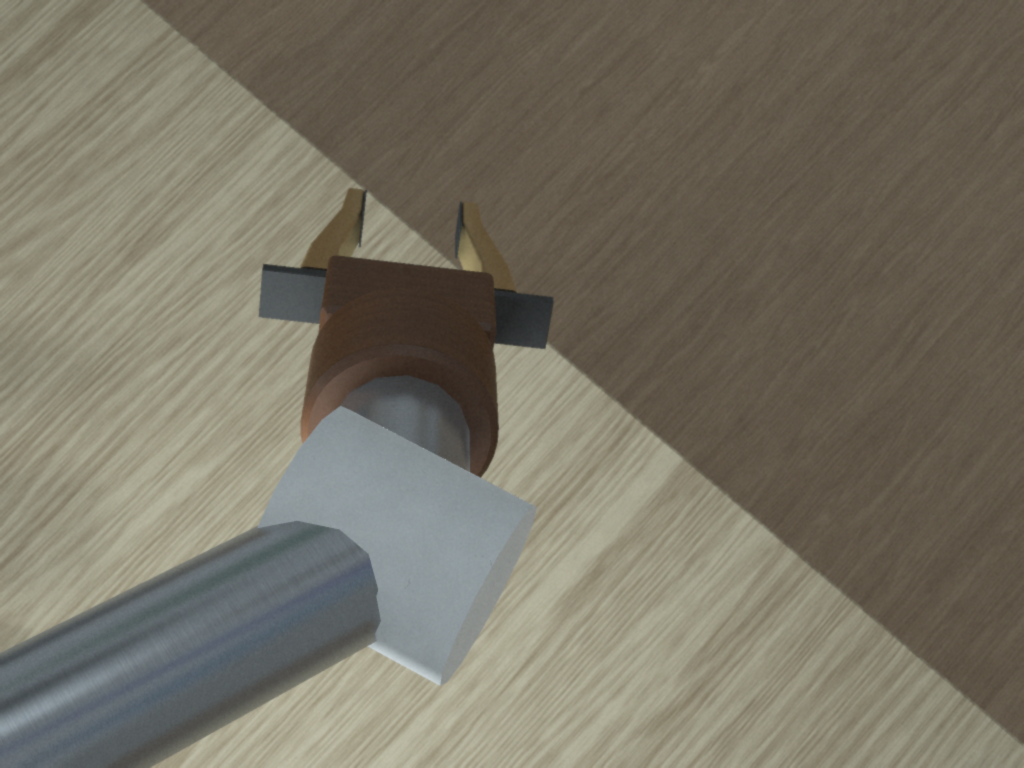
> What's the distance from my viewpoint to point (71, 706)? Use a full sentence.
The estimated depth of point (71, 706) from the camera is 0.46 meters.
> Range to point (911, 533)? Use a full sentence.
From where the picture was taken, point (911, 533) is about 1.75 meters away.
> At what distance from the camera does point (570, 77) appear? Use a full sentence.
The depth of point (570, 77) is 1.93 meters.
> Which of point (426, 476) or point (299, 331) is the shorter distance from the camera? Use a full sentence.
Point (426, 476) and point (299, 331) differ in depth, and the closer of them is point (426, 476).
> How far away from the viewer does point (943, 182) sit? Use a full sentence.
The camera is separated from point (943, 182) by 1.88 meters.
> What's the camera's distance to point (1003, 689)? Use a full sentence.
Point (1003, 689) is at a depth of 1.70 meters.
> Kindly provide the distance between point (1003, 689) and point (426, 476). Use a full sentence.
The distance from point (1003, 689) to point (426, 476) is 1.33 meters.
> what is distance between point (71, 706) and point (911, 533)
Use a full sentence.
The Euclidean distance from point (71, 706) to point (911, 533) measures 1.41 meters.
